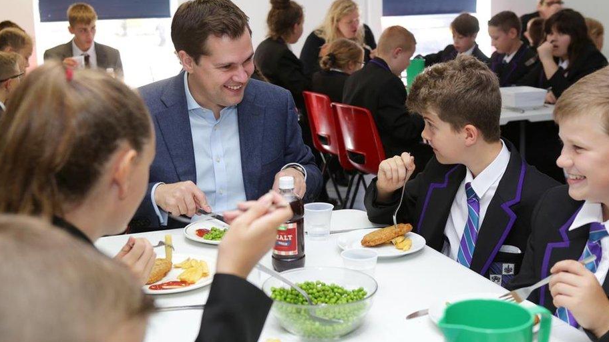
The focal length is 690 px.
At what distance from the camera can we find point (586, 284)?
130cm

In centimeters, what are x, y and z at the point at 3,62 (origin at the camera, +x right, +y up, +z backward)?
(-179, 65, -410)

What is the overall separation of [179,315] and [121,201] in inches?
18.1

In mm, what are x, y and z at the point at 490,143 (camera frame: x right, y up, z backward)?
(579, 85, -2152)

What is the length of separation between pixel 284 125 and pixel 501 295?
132cm

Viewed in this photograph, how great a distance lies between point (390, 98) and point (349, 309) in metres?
3.28

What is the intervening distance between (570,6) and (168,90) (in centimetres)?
727

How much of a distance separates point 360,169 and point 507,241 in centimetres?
250

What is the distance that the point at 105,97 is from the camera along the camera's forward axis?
42.6 inches

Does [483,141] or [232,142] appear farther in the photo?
[232,142]

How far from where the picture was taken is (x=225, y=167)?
251 centimetres

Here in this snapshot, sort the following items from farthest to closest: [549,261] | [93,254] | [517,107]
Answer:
1. [517,107]
2. [549,261]
3. [93,254]

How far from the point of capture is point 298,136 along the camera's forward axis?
2650mm

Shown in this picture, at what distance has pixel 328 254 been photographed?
6.29ft

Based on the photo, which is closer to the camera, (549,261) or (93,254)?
(93,254)

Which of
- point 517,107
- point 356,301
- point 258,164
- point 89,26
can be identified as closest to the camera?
point 356,301

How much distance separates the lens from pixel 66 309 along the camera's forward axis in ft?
1.87

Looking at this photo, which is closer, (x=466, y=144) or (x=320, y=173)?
(x=466, y=144)

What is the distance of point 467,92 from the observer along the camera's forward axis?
7.10ft

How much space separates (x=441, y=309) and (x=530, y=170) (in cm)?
80

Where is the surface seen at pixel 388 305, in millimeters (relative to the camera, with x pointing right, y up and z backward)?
(187, -299, -1531)

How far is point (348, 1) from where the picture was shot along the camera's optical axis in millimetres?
6232

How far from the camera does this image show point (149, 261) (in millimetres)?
1531
